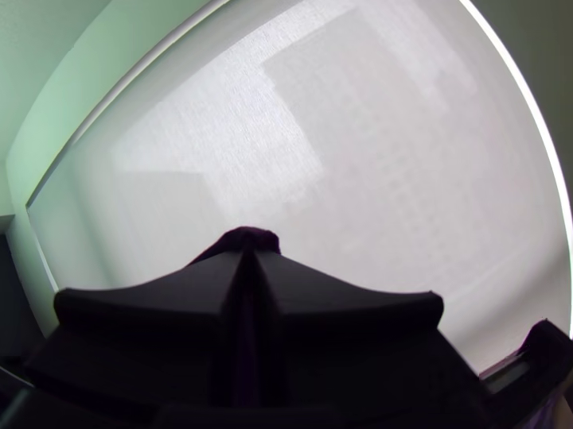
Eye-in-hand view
From where this photo was taken, how far away is the spot at pixel column 372, row 43?
[A] 33.8 cm [B] 79.1 cm [C] 22.1 cm [D] 51.7 cm
Answer: D
Give me the range from the camera to the spot at pixel column 99, row 280.
[A] 81.2 cm [B] 148.6 cm [C] 272.0 cm
Answer: A
quick check: the spot at pixel column 370, row 238 or the spot at pixel column 51, row 305 closer to cam?
[A] the spot at pixel column 51, row 305 [B] the spot at pixel column 370, row 238
Answer: B
How far back from the lens is the spot at pixel column 245, row 45?
[A] 126.5 cm [B] 57.7 cm [C] 26.3 cm [D] 277.4 cm
Answer: B
Which is the more faraway one, the spot at pixel column 288, row 149 or the spot at pixel column 48, row 239?
[A] the spot at pixel column 48, row 239 [B] the spot at pixel column 288, row 149
Answer: A
